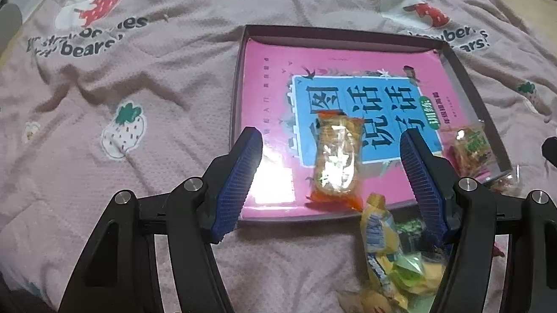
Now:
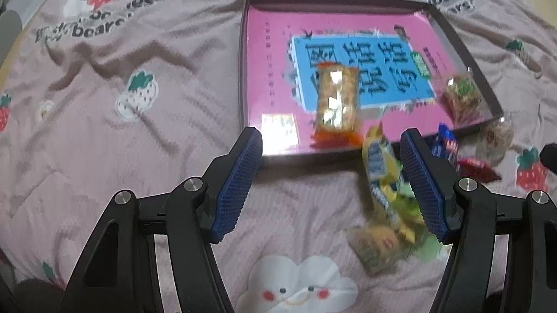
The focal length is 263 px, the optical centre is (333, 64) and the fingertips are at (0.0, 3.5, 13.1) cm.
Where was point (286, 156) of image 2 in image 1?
[280, 215]
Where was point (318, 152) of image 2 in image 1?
[314, 214]
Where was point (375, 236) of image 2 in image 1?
[367, 303]
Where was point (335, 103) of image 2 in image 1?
[335, 160]
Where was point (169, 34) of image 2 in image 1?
[159, 65]
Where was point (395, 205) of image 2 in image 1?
[390, 276]
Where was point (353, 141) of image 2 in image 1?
[351, 204]
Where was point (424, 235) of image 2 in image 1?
[418, 300]
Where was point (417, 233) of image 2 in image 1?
[410, 300]
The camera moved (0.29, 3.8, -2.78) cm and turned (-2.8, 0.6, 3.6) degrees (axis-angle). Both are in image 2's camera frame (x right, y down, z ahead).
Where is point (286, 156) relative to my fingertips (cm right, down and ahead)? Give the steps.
Same point in image 1: (280, 215)
Lens distortion: too large to triangulate
Depth by eye: about 20.3 cm
Right of the camera: about -3.8 cm
Down from the camera: about 7.5 cm
Offset = (right, down, depth) - fingertips = (-3.8, 7.5, 20.3) - (0.0, 3.5, 13.1) = (-3.8, 4.0, 7.2) cm
If I closed now, would that point be between the fingertips? no
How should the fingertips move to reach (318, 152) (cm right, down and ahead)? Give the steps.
Same point in image 1: (314, 214)
Lens distortion: too large to triangulate
Depth by eye: about 20.8 cm
Right of the camera: about -1.3 cm
Down from the camera: about 7.3 cm
Offset = (right, down, depth) - fingertips = (-1.3, 7.3, 20.8) - (0.0, 3.5, 13.1) = (-1.3, 3.8, 7.7) cm
If I closed now, would that point be between the fingertips? no
